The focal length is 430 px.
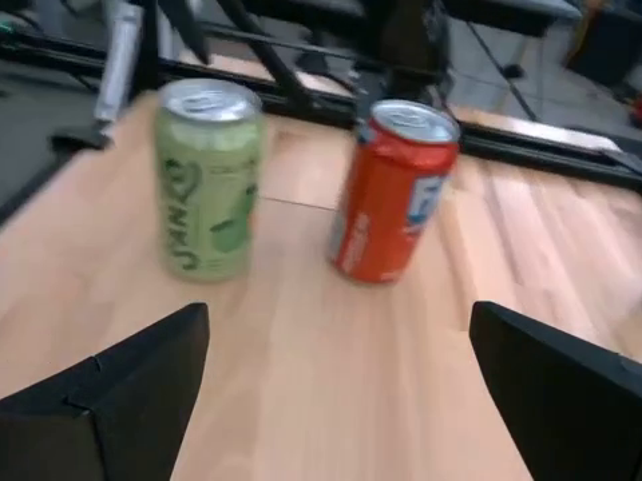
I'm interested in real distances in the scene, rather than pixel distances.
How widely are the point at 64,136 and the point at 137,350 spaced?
0.490 metres

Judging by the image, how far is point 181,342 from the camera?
85mm

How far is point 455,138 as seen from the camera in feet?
0.872

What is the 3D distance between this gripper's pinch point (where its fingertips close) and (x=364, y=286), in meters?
0.220

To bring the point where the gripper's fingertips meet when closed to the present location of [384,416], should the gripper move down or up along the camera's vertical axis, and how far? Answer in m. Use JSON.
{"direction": "down", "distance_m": 0.083}

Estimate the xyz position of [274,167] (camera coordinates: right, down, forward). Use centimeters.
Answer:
(-5.5, -8.6, 51.4)

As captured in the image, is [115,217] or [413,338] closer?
[413,338]

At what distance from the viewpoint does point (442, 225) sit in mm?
489

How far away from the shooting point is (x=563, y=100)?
11.452 feet

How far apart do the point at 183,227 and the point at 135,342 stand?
19.4 cm

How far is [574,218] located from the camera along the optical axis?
0.553 m

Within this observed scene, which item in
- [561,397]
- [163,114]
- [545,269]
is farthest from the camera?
[545,269]

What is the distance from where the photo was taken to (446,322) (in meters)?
0.378

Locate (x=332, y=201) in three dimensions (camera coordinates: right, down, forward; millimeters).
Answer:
(12, -44, 484)

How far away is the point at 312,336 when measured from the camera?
28.4 centimetres

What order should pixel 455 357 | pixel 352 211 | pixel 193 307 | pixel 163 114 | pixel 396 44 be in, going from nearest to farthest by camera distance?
pixel 193 307
pixel 163 114
pixel 352 211
pixel 455 357
pixel 396 44

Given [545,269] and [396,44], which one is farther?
[396,44]

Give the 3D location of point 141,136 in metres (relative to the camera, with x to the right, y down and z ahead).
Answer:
(-0.216, -0.124, 0.512)

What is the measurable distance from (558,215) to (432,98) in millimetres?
230

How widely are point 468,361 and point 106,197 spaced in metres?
0.364

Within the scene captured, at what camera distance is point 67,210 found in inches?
15.49

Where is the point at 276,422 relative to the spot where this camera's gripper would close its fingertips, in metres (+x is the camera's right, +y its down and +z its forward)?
(-0.031, 0.080, 0.125)

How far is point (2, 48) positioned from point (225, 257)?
0.576 meters

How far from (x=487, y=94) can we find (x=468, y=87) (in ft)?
0.465

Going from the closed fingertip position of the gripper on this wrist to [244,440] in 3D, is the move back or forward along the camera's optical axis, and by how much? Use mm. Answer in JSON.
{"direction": "forward", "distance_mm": 114}

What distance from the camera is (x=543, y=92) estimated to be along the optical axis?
3.540 metres

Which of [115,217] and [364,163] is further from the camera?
[115,217]
